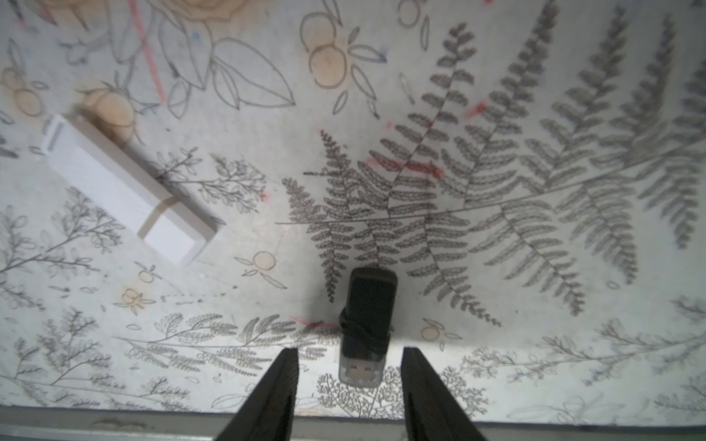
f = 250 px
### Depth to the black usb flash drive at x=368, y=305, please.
93 millimeters

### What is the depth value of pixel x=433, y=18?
65 millimeters

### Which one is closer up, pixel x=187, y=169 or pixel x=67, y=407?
Pixel x=187, y=169

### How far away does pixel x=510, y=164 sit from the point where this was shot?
78 millimeters

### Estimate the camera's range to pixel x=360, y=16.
66 millimeters

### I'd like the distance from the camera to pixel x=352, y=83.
72 millimeters

